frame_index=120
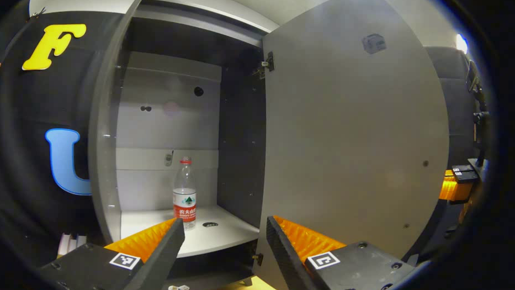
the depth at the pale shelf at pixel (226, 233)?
413 millimeters.
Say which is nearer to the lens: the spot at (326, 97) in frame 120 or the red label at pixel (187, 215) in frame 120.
The spot at (326, 97) in frame 120.
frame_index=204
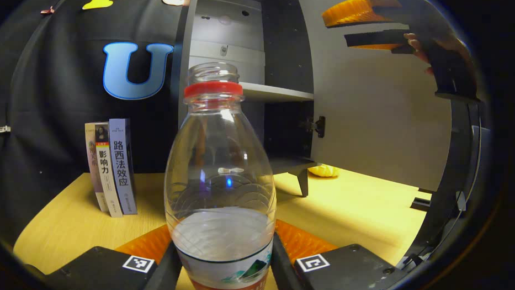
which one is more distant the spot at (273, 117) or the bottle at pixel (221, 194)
The spot at (273, 117).
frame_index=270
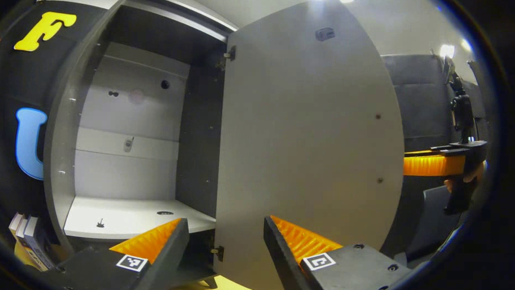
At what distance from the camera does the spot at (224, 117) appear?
403 millimeters.
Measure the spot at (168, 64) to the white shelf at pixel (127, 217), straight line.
613 millimeters.
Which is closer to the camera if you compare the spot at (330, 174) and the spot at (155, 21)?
The spot at (330, 174).
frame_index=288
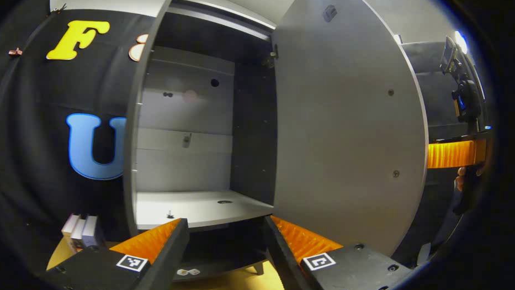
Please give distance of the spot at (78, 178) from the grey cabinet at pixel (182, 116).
526 millimeters.
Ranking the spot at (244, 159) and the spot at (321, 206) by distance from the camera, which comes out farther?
The spot at (244, 159).
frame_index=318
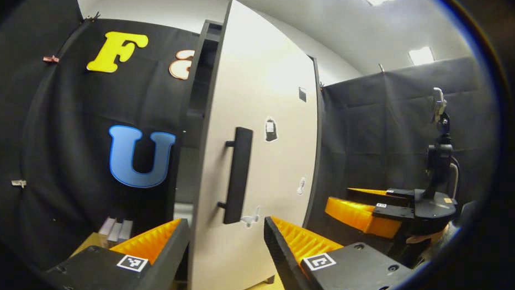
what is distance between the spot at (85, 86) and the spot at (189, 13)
940 millimeters.
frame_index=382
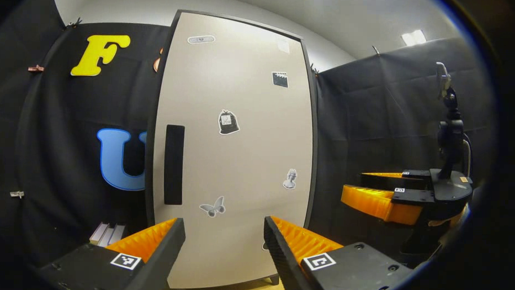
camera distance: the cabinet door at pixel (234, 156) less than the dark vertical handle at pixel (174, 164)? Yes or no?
No.
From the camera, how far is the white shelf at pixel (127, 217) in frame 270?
299 millimeters.
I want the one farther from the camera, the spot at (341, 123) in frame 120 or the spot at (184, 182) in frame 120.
The spot at (184, 182) in frame 120.
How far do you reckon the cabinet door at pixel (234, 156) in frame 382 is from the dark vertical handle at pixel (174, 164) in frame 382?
116 millimeters.
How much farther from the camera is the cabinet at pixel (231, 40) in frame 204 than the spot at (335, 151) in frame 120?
298 millimeters.
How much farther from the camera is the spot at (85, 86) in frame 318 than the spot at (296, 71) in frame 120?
156 millimeters.
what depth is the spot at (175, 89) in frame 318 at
769 millimeters.
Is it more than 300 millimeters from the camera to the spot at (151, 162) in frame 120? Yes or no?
Yes.
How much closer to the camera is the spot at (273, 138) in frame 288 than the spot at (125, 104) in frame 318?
134 millimeters.
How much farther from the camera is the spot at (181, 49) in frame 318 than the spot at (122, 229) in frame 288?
291 millimeters.
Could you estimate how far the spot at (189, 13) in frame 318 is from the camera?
874 millimeters.
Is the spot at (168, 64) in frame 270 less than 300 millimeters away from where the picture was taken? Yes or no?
No.
